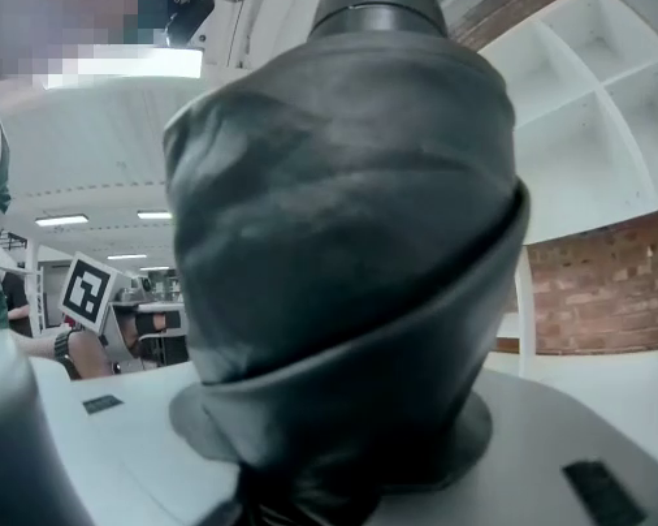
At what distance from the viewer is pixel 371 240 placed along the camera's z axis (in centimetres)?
8.1

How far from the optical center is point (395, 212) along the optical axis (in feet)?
0.26

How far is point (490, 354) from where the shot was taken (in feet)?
2.14

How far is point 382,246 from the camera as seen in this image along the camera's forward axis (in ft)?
0.27
